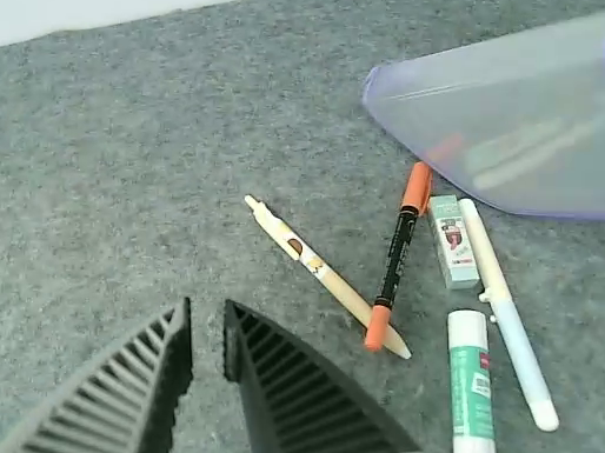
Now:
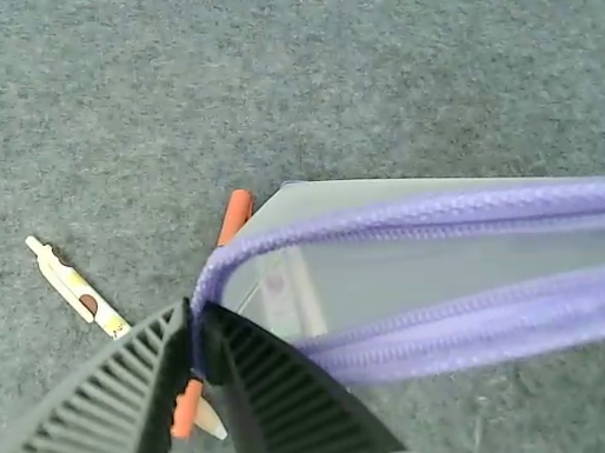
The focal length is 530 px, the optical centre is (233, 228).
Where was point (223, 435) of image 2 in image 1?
[407, 356]
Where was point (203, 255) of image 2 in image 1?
[386, 216]
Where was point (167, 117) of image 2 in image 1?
[354, 105]
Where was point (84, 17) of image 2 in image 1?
[282, 29]
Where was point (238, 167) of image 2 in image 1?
[417, 146]
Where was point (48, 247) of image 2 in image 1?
[262, 204]
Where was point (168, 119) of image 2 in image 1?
[355, 107]
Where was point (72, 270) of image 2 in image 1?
[281, 221]
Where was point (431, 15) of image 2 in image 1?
[604, 9]
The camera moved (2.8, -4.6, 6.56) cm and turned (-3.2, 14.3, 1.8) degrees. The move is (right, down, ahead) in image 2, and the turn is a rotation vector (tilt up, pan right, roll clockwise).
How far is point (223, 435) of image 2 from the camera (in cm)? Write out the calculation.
Same point in image 1: (407, 356)
Lens distortion: small
With the camera's turn undone = (407, 356) rotated by (3.2, -14.3, -1.8) degrees = (271, 316)
Disparity in y = 316 - 435 = -119 px
Pixels from centre = 316 - 228 = 88 px
Depth = (focal length * move down - pixels from centre * move ahead) / disparity = (530 * (-4.6) - 88 * 6.56) / (-119) = (-2438 - 577.28) / (-119) = -3015.28 / (-119) = 25.3 cm
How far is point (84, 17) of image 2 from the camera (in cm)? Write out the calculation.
Same point in image 1: (282, 29)
Lens distortion: small
With the camera's turn undone = (282, 29) rotated by (3.2, -14.3, -1.8) degrees = (141, -7)
Disparity in x = 141 - 84 = 57 px
Pixels from centre = 141 - 233 = -92 px
Depth = (focal length * move right - pixels from centre * move ahead) / disparity = (530 * 2.8 - (-92) * 6.56) / 57 = (1484 - (-603.52)) / 57 = 2087.52 / 57 = 36.6 cm
